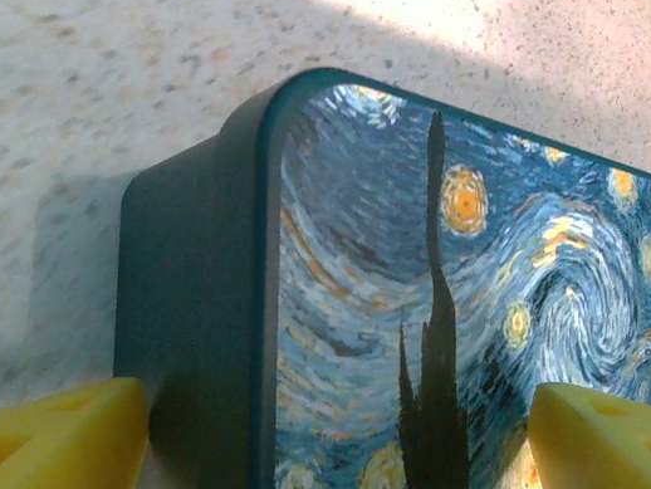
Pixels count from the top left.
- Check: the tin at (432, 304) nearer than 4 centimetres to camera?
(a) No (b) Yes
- a
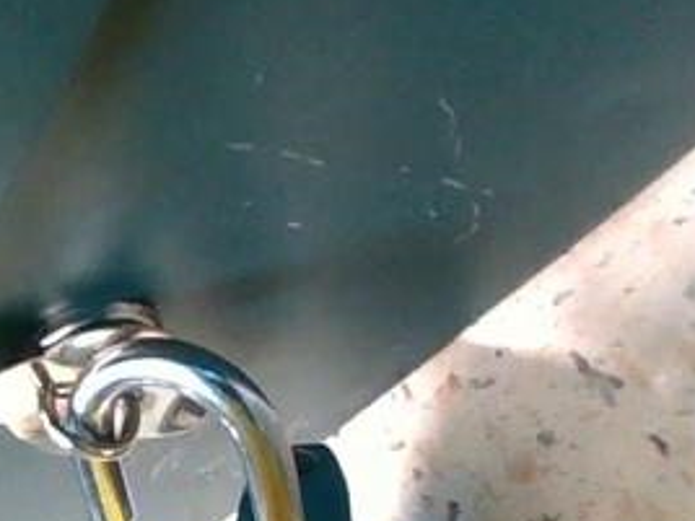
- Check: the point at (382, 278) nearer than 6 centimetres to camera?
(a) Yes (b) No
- b
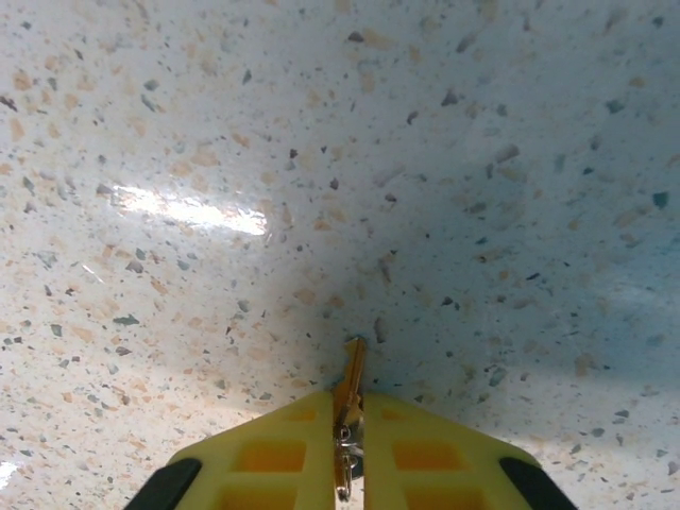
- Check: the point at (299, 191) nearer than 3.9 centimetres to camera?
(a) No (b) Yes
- a
